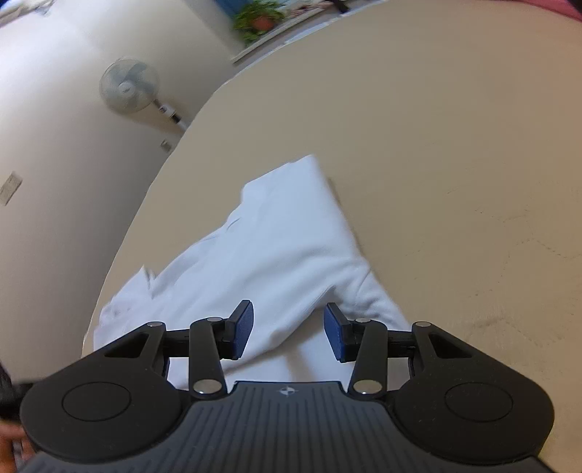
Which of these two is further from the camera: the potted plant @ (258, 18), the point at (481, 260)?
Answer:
the potted plant @ (258, 18)
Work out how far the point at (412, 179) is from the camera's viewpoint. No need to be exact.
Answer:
20 centimeters
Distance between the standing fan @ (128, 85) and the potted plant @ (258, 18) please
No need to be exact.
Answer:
103 centimeters
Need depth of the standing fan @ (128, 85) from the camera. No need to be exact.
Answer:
129 centimeters
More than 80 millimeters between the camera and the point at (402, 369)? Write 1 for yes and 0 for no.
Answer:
1
